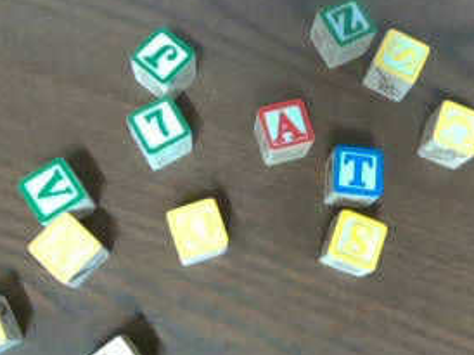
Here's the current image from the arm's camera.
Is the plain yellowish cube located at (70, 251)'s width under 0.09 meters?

yes

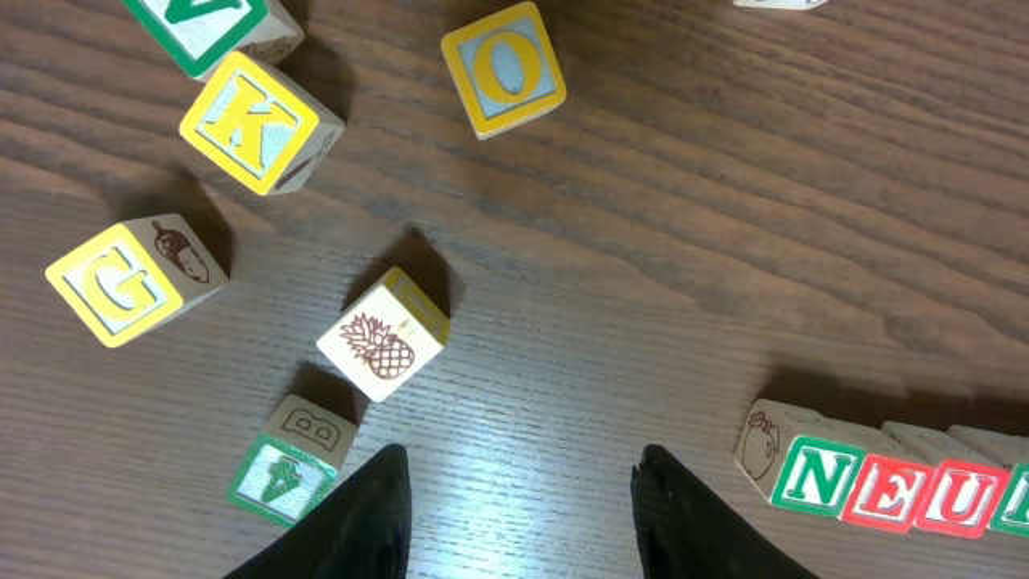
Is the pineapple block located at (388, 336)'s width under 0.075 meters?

yes

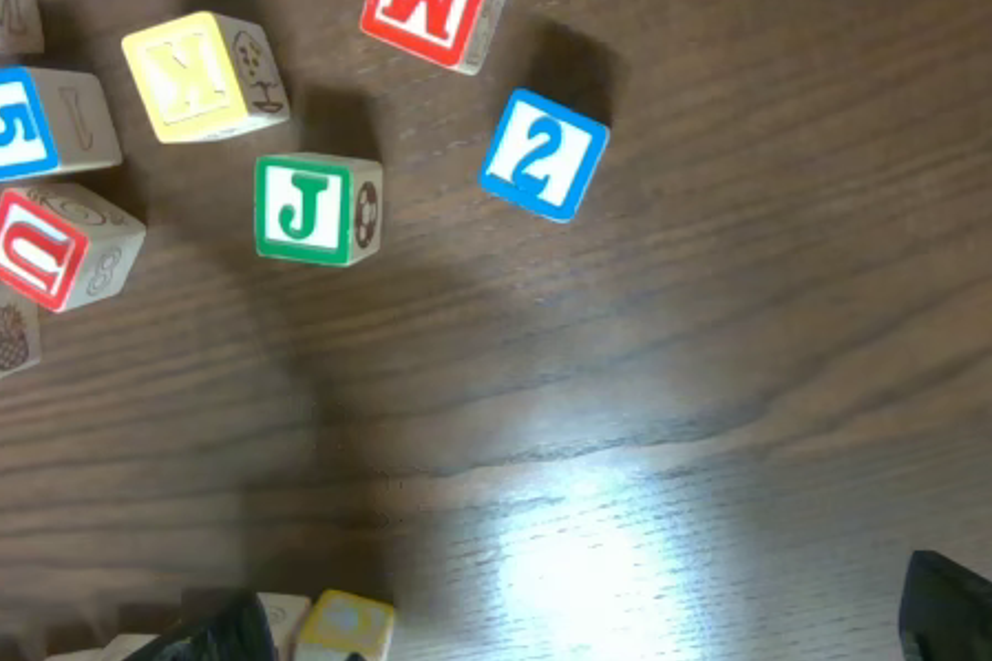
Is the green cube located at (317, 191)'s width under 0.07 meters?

yes

